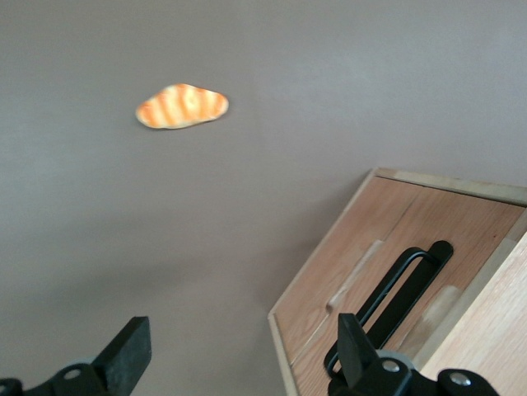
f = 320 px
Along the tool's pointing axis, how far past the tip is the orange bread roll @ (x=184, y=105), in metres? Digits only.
0.344
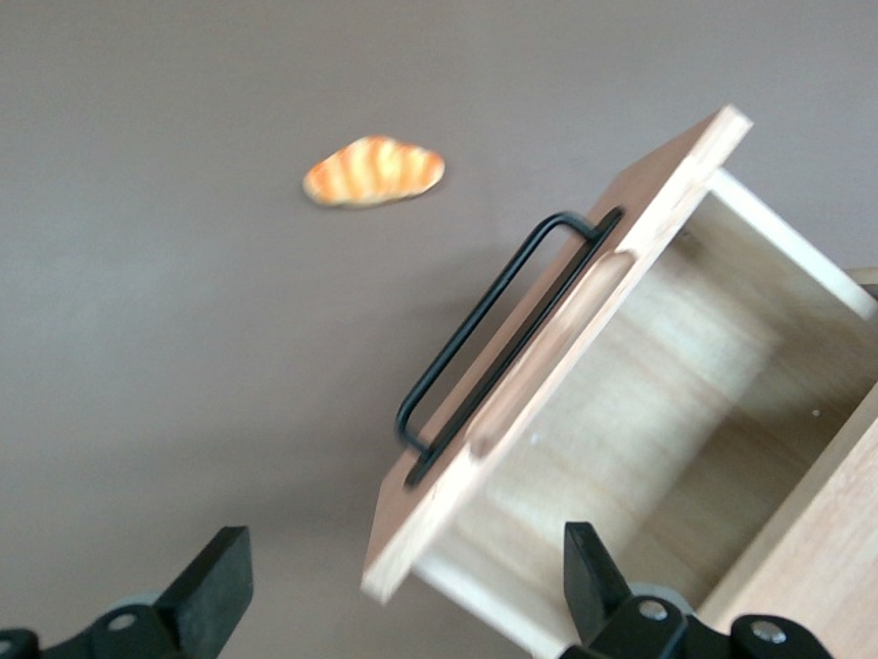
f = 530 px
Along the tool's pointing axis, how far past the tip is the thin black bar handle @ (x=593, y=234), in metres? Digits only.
0.135
